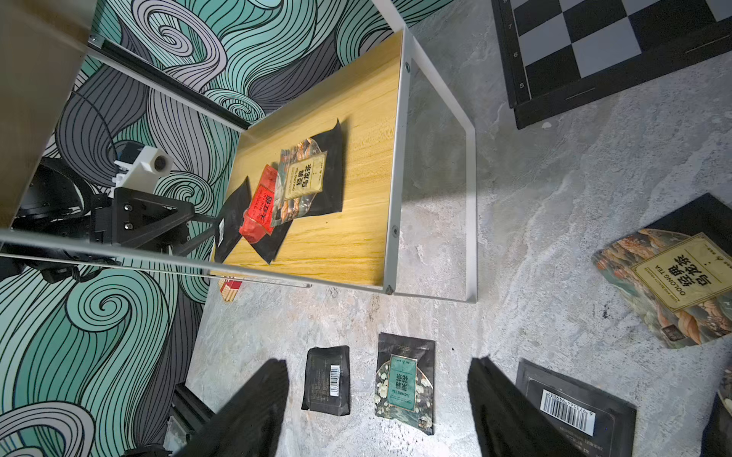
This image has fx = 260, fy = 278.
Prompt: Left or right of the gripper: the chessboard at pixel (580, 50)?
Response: To line up with the chessboard at pixel (580, 50), the gripper must shift right.

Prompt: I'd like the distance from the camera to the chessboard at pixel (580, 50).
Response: Along the camera's viewing axis, the chessboard at pixel (580, 50) is 235 millimetres out.

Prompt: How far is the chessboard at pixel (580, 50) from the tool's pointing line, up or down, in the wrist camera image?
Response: Seen from the wrist camera, the chessboard at pixel (580, 50) sits off the gripper axis vertically, at 117 millimetres up.

